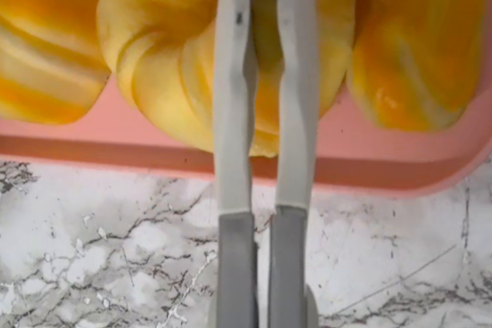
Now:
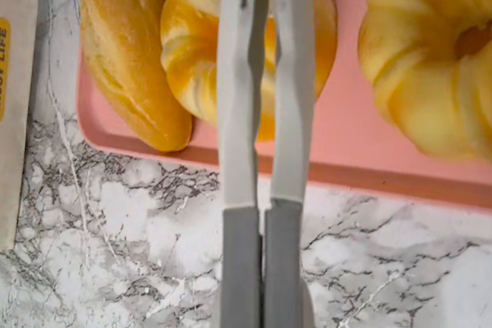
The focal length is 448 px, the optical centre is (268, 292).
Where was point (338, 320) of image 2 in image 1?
[167, 308]
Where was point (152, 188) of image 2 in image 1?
out of view
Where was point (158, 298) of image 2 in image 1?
out of view
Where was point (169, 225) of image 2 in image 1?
out of view
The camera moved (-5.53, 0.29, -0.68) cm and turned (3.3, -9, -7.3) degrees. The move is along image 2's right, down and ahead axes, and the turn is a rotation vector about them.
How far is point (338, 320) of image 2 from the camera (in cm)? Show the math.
Match in image 1: (167, 308)
Lens distortion: small
With the camera's turn undone = (167, 308) rotated by (-3.3, 9, 7.3) degrees = (236, 325)
Parallax in x = 236 − 338 = -102 px
Pixels from centre = 236 − 268 = -32 px
Depth = (focal length × move right − pixels from centre × move ahead) ÷ parallax = (448 × (-5.53) − (-32) × (-0.68)) ÷ (-102) = (-2477.44 − 21.76) ÷ (-102) = -2499.2 ÷ (-102) = 24.5 cm
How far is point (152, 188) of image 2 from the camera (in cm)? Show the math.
Match in image 1: out of view, so can't triangulate
Depth ≈ 31.7 cm
